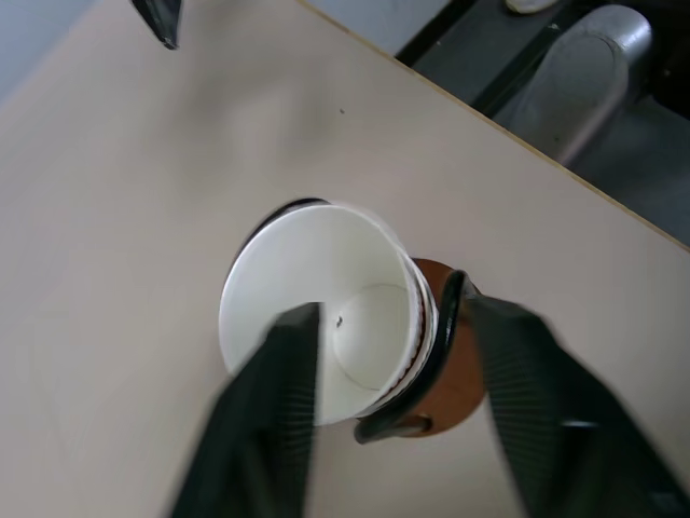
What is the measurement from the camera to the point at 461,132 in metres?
0.268

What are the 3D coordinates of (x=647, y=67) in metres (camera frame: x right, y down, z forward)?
(0.286, -0.184, 0.397)

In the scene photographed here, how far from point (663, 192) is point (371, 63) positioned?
83.3 cm

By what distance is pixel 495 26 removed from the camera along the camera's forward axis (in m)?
0.937

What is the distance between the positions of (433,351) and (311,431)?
0.175ft

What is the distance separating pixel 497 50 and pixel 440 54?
0.407 ft

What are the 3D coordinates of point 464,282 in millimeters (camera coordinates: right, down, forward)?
(36, 7, 131)

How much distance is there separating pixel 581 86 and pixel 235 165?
0.320 metres

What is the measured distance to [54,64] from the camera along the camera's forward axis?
0.436 m

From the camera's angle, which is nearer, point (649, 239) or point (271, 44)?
point (649, 239)

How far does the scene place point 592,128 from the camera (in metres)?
0.387

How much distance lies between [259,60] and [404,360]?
284mm

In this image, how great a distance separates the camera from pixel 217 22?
353mm

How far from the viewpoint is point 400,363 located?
0.441 ft

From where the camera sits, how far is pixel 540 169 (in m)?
0.248

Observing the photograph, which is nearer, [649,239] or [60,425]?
[649,239]

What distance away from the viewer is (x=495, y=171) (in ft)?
0.839

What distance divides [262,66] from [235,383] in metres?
0.307

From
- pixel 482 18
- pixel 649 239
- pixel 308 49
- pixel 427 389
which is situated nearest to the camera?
pixel 427 389

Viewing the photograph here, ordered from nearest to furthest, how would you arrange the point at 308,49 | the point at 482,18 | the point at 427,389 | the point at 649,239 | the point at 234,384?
the point at 234,384 < the point at 427,389 < the point at 649,239 < the point at 308,49 < the point at 482,18

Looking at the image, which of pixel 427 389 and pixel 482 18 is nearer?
pixel 427 389

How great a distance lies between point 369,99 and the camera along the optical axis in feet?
0.949

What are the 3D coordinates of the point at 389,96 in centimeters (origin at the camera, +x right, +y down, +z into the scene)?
(3.0, -11.1, 28.6)
